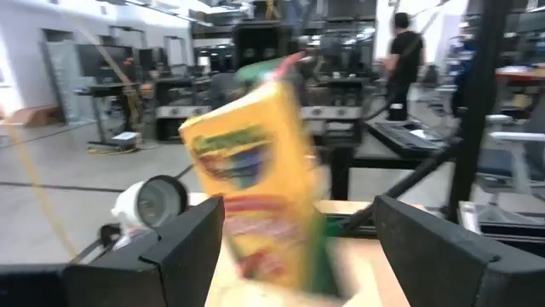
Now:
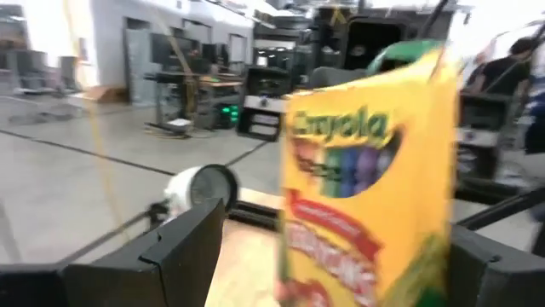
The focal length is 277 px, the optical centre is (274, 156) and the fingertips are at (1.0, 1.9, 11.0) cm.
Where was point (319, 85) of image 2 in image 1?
[217, 93]
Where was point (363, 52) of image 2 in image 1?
[253, 53]
